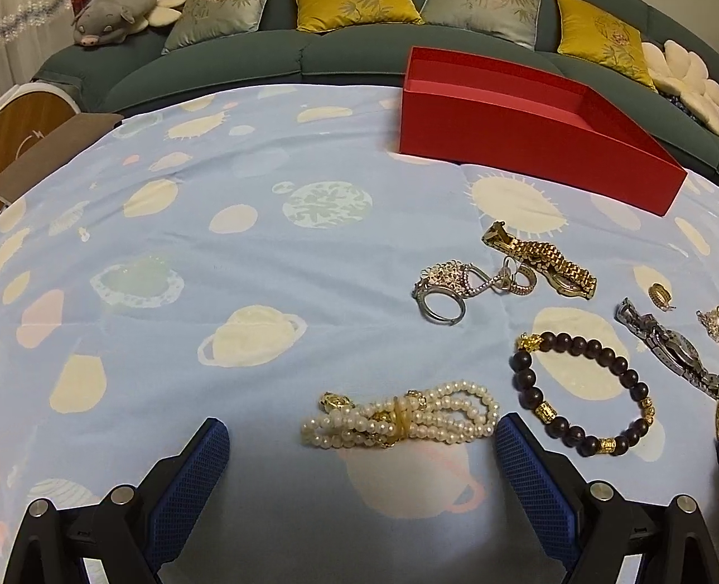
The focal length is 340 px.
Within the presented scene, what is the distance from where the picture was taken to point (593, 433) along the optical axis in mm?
103

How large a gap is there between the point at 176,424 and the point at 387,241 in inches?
5.03

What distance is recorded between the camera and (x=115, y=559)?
0.124ft

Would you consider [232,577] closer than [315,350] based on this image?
Yes

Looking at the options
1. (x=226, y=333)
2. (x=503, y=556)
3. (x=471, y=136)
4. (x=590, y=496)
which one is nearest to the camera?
(x=590, y=496)

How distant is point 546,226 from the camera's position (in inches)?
7.23

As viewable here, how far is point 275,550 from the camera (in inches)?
3.25

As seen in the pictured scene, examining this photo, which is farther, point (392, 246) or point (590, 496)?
point (392, 246)

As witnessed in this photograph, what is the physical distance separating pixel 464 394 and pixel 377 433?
0.04 meters

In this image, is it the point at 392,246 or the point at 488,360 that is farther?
the point at 392,246

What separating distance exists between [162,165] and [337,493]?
0.927 feet

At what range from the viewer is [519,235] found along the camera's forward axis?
0.18m

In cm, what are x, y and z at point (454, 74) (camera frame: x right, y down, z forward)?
(11.6, -27.8, 36.4)

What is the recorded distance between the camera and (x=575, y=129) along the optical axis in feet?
0.60

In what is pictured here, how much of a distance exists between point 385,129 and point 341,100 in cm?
9.8

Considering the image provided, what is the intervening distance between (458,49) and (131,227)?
879mm

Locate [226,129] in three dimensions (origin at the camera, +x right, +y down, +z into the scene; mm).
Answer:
(-125, -157, 287)

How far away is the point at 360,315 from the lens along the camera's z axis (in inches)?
5.60

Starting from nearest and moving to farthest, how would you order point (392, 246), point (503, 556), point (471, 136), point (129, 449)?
point (503, 556) < point (129, 449) < point (392, 246) < point (471, 136)

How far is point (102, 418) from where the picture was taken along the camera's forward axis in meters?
0.11

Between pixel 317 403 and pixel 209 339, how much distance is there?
55 mm

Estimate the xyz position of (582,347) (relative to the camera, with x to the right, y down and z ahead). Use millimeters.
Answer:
(96, 22, 126)

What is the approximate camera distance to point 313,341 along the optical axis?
13.4 cm
